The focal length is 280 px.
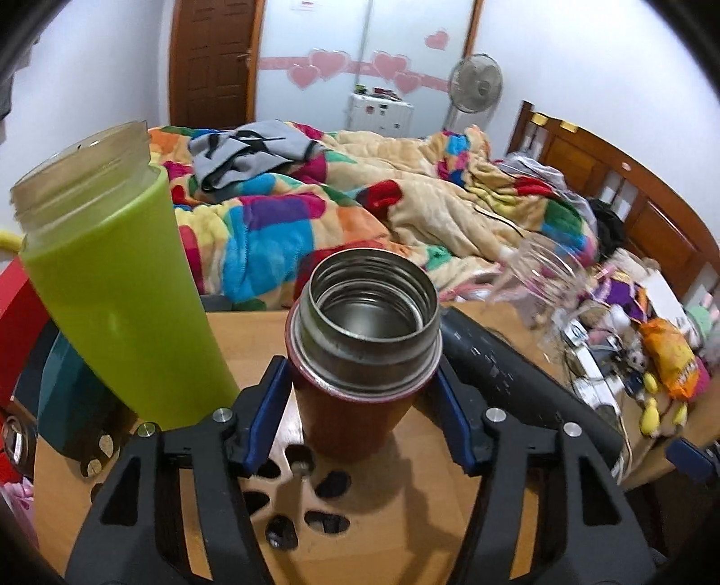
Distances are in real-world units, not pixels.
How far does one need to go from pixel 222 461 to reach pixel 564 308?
224 mm

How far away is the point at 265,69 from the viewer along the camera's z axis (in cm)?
135.4

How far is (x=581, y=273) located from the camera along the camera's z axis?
0.168 meters

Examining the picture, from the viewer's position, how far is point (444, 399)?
0.091 metres

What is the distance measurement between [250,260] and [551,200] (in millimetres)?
703

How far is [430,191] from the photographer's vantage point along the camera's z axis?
20.31 inches

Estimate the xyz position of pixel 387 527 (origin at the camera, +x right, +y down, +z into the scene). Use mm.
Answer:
(17, 147, 126)

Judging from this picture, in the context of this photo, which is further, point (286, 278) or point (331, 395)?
point (286, 278)

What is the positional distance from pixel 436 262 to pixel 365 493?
17.09 inches

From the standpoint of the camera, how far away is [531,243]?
7.15 inches

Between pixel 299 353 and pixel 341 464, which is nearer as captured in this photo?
pixel 299 353

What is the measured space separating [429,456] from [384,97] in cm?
174.3

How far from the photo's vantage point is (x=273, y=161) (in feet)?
1.832

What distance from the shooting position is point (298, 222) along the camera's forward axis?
0.417 metres

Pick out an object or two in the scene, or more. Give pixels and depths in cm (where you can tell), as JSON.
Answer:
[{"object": "tall green cup", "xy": [121, 288]}, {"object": "wooden table", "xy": [441, 518], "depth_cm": 13.1}]

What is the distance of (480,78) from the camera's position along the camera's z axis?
118.0 cm

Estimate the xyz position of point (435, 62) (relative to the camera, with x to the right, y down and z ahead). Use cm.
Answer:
(55.6, -170.7, 147.8)

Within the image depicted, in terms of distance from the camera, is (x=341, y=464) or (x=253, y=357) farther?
(x=253, y=357)
